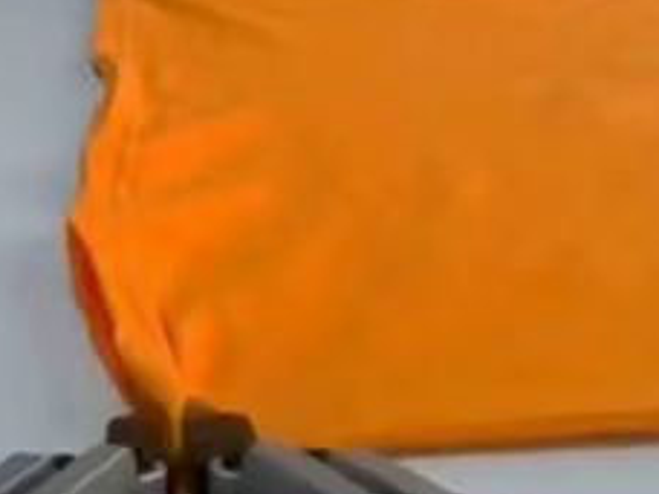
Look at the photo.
Along the camera's viewing axis, the shirt at (585, 183) is 36.2 centimeters out.
Along the camera's viewing axis, the surface at (637, 452) is 24.4 centimeters out.
Along the camera's viewing axis, the surface at (388, 394) is 25.0 centimeters out.
Along the camera's viewing axis, the surface at (591, 278) is 30.7 centimeters out.
Along the camera's viewing axis, the surface at (163, 313) is 26.5 centimeters out.
Along the camera's viewing axis, the surface at (437, 287) is 29.5 centimeters out.
The surface at (498, 270) appears at a camera distance of 30.6 centimeters.
The shirt at (585, 183) and the surface at (591, 278) sit about 6.5 centimeters from each other.
